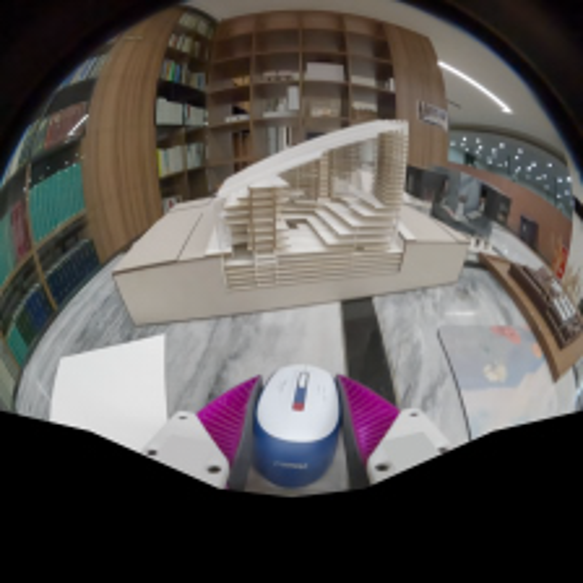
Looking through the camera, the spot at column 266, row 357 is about 22.9 cm away.
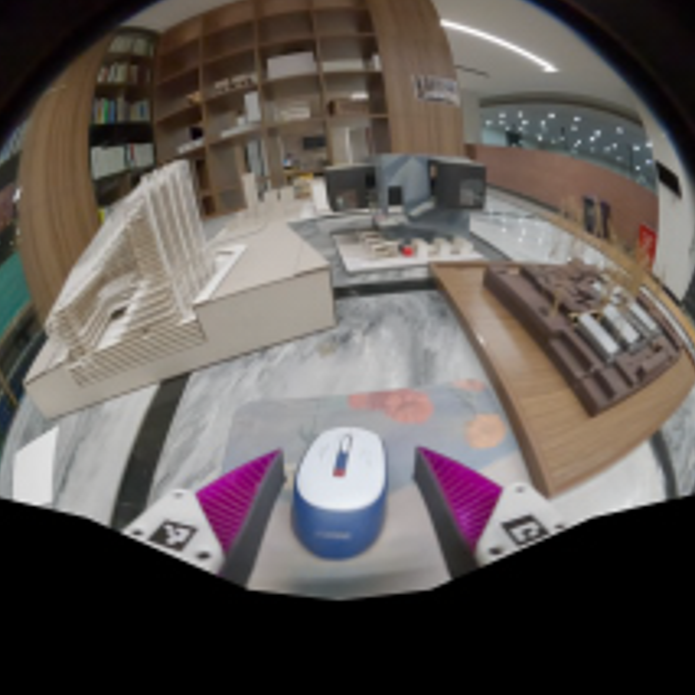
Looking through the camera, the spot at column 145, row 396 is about 29.9 cm away.
